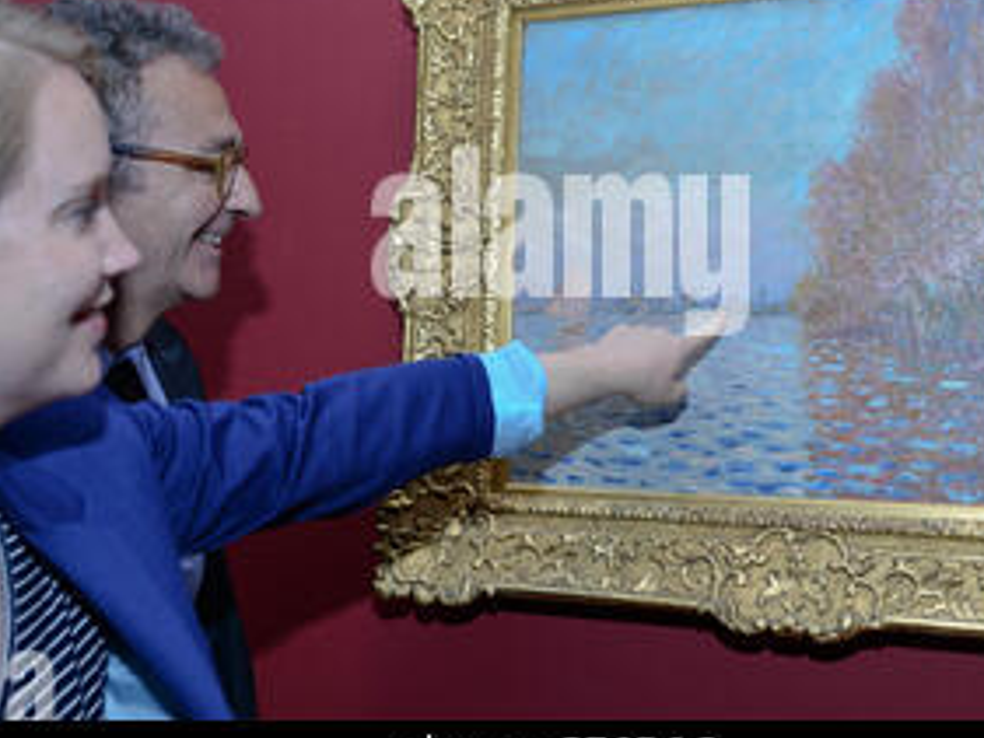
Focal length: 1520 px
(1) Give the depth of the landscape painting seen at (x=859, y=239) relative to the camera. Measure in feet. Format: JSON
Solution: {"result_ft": 5.5}
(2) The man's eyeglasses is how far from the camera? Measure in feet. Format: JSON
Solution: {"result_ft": 5.3}
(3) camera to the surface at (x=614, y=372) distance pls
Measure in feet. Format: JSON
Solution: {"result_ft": 5.4}
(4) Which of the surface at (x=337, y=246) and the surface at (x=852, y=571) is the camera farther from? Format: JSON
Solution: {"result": "surface at (x=337, y=246)"}
